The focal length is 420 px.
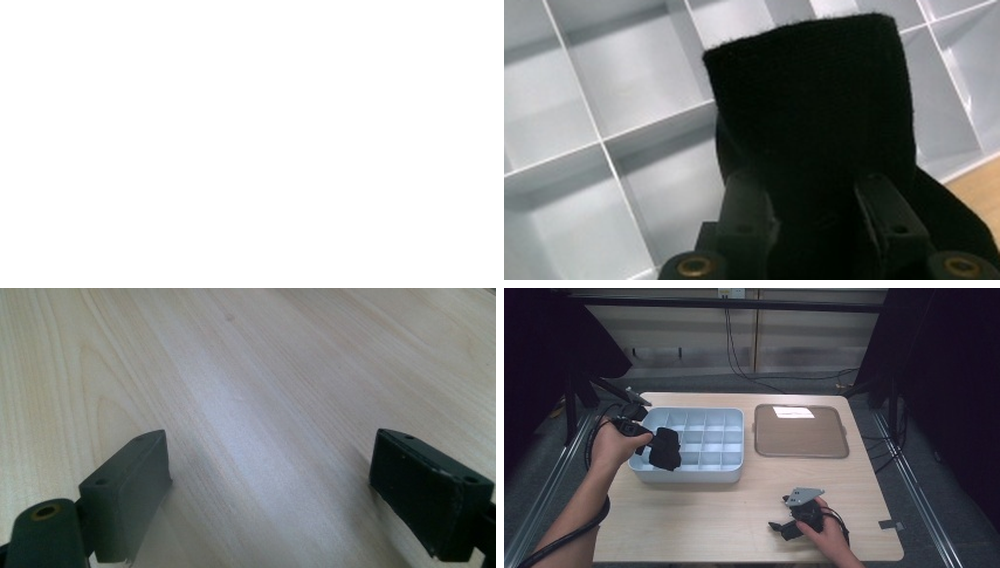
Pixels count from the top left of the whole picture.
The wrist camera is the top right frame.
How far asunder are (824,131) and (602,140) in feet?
0.43

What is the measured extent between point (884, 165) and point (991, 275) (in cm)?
3.8

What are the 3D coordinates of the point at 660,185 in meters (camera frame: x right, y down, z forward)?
(-0.053, 0.027, 0.245)

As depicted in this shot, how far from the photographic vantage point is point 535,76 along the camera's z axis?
0.24 meters

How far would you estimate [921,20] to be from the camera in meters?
0.24

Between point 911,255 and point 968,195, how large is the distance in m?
0.25

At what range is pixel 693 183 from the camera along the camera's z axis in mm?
250

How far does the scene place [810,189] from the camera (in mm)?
92

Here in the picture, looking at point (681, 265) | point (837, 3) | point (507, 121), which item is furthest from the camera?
point (837, 3)

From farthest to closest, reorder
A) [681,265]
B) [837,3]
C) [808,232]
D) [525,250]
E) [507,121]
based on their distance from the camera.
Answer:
[837,3]
[507,121]
[525,250]
[808,232]
[681,265]

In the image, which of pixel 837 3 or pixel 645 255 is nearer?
pixel 645 255

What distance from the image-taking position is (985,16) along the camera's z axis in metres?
0.27

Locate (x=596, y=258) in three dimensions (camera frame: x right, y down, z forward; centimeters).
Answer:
(-8.6, 6.5, 23.2)

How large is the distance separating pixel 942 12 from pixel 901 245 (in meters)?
0.27

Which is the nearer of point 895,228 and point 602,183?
point 895,228

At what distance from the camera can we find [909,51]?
0.848 feet

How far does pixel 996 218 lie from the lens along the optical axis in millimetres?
290

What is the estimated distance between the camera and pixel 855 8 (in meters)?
0.29

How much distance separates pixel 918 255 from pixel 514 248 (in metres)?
0.20

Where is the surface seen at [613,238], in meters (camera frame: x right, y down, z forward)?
(-0.077, 0.055, 0.235)

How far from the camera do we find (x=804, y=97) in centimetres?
8.6

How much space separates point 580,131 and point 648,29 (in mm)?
73

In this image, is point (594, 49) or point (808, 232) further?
point (594, 49)
